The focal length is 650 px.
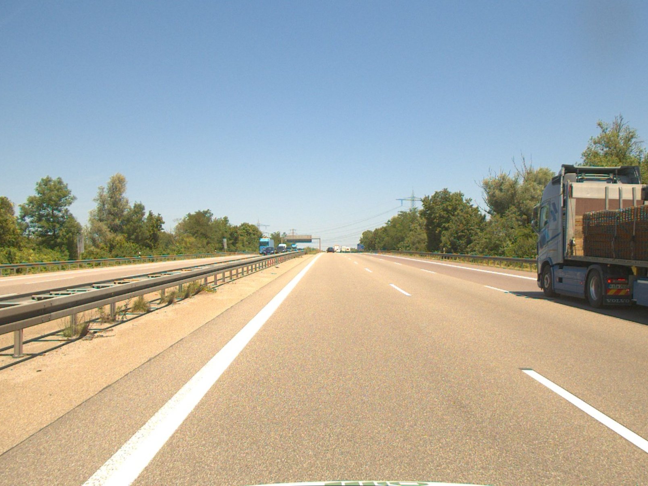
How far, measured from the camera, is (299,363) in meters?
8.34

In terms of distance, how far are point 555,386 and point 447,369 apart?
134 centimetres

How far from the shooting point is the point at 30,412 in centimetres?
600

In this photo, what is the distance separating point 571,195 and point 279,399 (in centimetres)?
1497

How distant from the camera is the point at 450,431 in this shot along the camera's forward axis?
5.35 metres

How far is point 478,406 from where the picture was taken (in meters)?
6.21

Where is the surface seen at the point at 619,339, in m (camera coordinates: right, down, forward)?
(4.96, 1.55, 10.87)

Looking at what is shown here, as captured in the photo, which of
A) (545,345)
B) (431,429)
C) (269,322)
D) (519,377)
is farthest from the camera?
(269,322)

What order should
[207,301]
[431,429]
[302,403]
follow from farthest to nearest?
[207,301], [302,403], [431,429]

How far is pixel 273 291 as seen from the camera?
20.7 m

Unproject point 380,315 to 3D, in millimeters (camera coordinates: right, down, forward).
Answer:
(1246, 1507, 14246)

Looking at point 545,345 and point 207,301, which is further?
point 207,301

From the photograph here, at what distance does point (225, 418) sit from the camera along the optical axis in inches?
225

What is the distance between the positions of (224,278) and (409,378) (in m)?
20.3

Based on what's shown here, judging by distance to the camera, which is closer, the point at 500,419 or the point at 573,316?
the point at 500,419

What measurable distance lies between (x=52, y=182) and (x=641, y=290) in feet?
229

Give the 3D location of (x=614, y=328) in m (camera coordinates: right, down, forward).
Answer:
(5.55, 1.55, 12.36)

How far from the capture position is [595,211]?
18.1 m

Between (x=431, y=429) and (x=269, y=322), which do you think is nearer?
(x=431, y=429)

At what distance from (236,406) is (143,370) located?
7.20 ft

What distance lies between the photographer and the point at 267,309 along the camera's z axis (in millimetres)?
15186

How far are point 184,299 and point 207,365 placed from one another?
33.9 ft

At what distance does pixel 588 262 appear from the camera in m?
18.9
